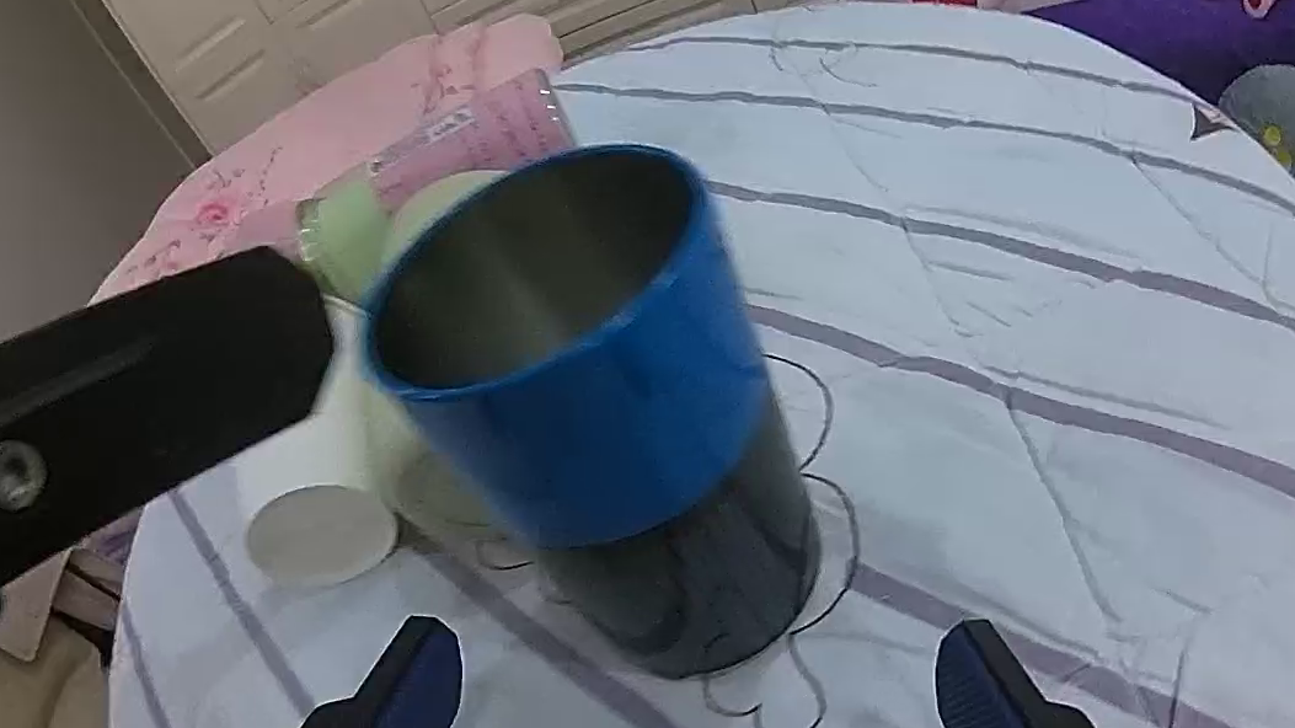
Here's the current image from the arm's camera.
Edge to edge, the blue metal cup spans 55 mm.
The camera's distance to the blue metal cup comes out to 108 mm.
